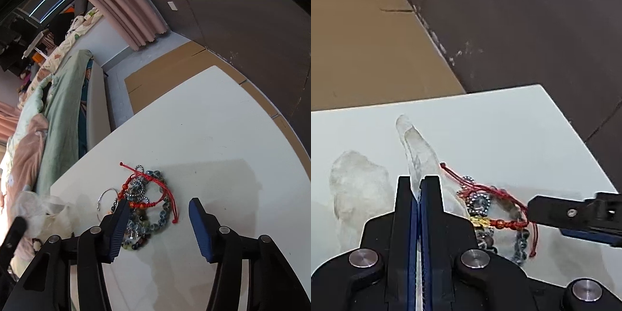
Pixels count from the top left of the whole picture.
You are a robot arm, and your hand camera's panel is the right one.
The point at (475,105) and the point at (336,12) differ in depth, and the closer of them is the point at (475,105).
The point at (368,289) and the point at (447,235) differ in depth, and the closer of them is the point at (368,289).
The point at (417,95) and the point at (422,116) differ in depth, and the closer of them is the point at (422,116).
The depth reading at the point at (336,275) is 7.3 cm.
